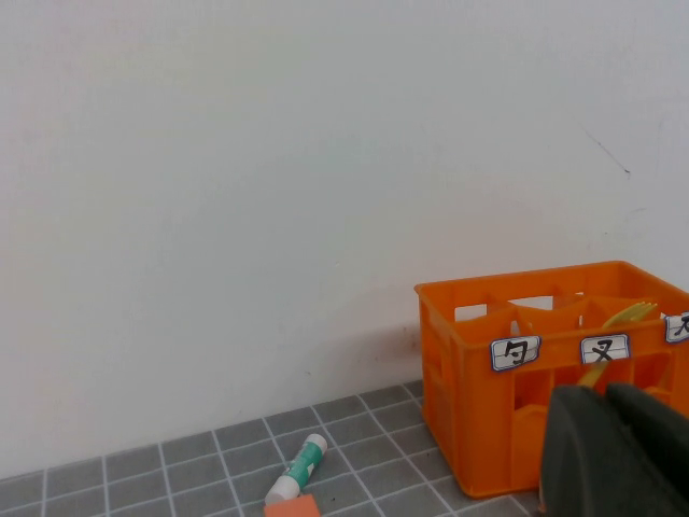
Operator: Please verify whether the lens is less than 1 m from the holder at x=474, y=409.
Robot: Yep.
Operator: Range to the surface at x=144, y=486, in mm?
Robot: About 578 mm.
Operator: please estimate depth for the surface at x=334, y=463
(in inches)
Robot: About 22.9 in.
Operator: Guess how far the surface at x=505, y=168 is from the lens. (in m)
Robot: About 0.673 m.
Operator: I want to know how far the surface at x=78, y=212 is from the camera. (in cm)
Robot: About 56.4 cm.
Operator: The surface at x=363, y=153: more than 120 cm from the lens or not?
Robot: Nope.
